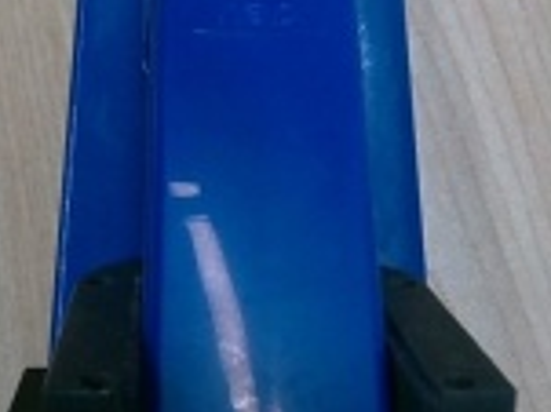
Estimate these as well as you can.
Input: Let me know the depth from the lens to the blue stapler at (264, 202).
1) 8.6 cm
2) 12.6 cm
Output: 1)
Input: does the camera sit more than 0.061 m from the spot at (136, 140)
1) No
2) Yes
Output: 2)
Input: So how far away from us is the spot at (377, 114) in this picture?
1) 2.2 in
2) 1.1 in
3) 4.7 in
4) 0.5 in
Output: 3)
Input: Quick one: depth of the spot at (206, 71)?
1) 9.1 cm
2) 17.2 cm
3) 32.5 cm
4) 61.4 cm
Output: 1)
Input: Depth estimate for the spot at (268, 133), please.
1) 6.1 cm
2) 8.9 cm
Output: 2)
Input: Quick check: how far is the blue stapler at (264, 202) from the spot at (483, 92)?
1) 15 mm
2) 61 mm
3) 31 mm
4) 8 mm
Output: 2)
